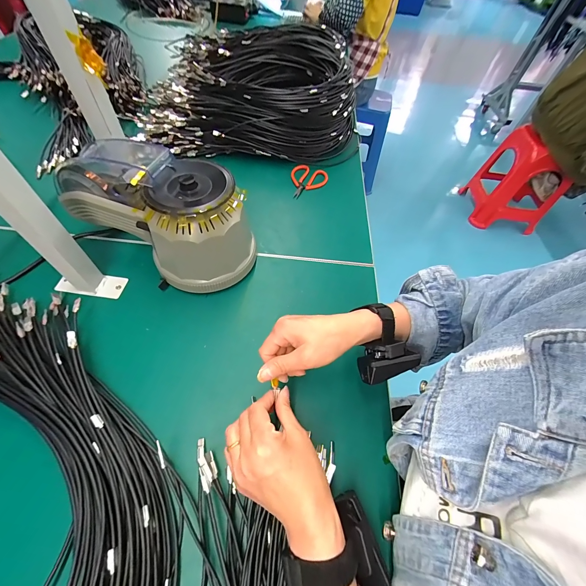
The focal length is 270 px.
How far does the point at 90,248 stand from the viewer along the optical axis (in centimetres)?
47.1

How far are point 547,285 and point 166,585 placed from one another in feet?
1.383

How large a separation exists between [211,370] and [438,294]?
0.314 meters

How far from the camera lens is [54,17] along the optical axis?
30.3 cm

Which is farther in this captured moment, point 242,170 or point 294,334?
point 242,170

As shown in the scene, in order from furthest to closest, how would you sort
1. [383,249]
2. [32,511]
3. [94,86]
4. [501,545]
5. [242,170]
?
[383,249], [242,170], [94,86], [32,511], [501,545]

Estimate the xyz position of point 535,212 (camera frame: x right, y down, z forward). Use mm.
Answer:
(1481, -490, 1660)

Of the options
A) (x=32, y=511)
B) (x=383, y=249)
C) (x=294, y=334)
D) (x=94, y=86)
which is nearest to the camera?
(x=294, y=334)

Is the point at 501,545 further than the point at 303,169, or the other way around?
the point at 303,169

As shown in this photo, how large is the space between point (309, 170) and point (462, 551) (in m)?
0.653

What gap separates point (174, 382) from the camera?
0.364m

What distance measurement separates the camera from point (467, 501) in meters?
0.196

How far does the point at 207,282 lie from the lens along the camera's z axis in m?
0.413

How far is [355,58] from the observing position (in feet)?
4.325

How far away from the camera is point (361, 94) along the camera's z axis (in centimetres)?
140.9

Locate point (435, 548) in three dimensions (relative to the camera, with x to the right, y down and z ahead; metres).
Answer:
(0.106, 0.190, 0.203)

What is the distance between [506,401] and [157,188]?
0.421 m

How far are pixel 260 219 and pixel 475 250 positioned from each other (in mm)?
1925

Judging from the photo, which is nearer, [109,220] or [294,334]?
[294,334]

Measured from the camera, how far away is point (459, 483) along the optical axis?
0.203 meters

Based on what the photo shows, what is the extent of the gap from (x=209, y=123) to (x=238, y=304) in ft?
1.510

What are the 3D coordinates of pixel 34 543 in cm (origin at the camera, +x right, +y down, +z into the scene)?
(-28.8, 28.0, 30.4)

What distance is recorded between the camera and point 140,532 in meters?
0.259
